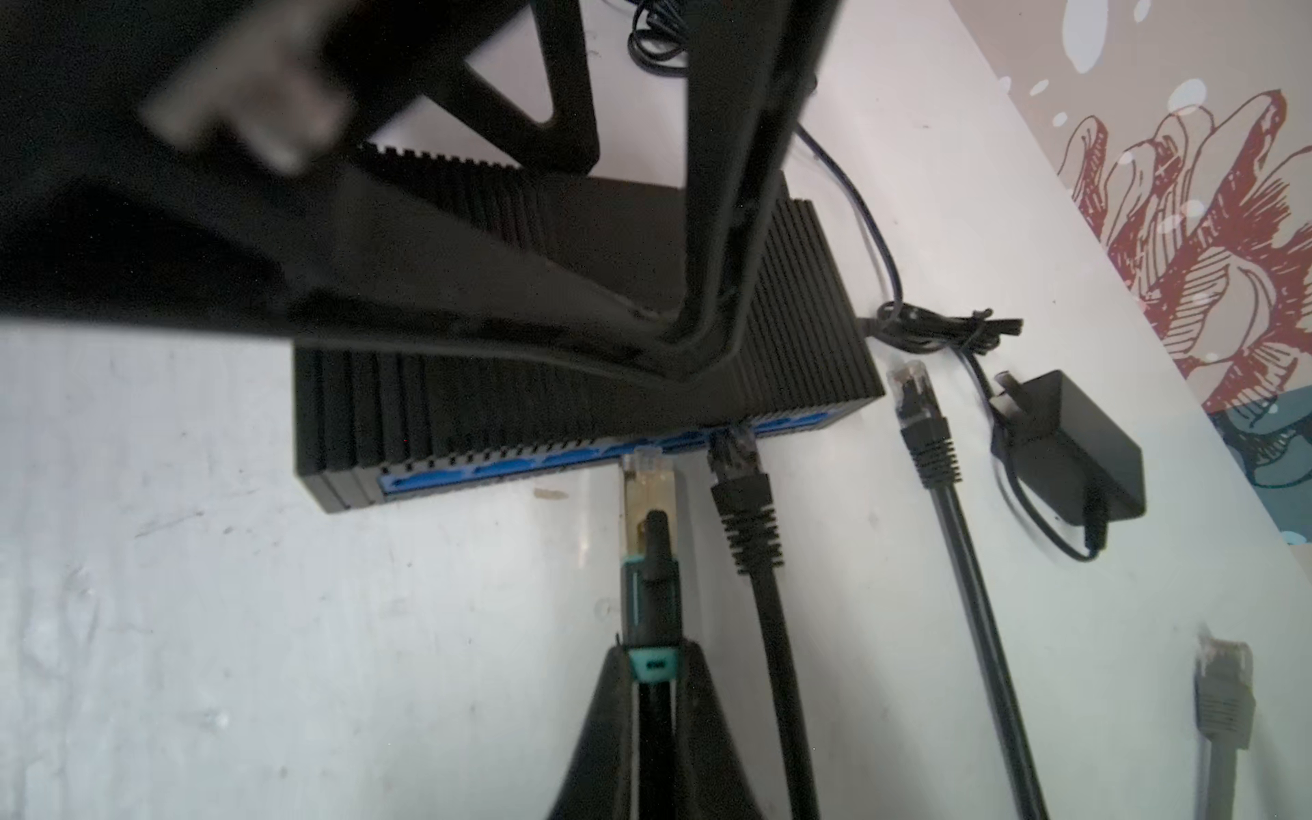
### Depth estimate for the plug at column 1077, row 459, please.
It's about 17.1 cm away.

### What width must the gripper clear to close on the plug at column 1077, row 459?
Something like 4.0 cm.

